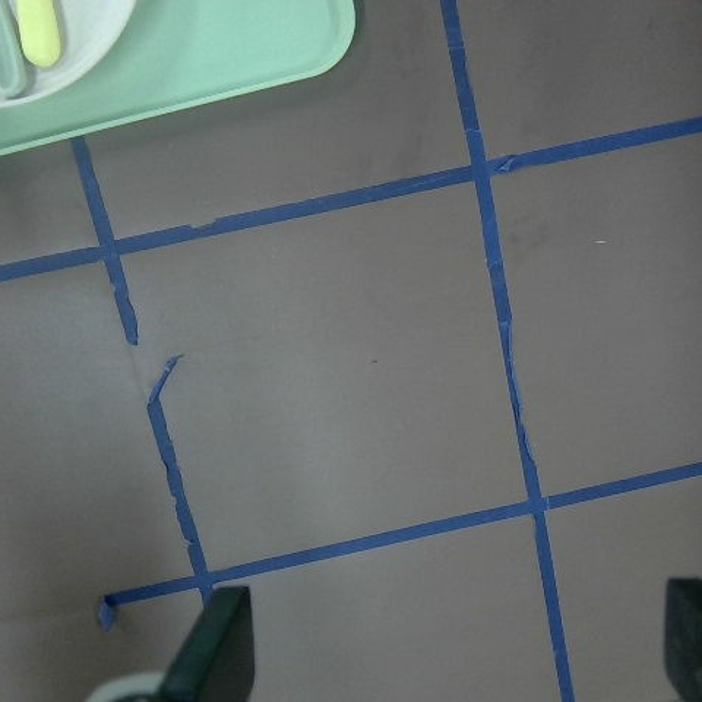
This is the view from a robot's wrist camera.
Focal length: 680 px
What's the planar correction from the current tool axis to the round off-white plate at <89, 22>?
Left by 202 mm, up by 229 mm.
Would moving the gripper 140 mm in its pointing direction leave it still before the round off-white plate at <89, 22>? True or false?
True.
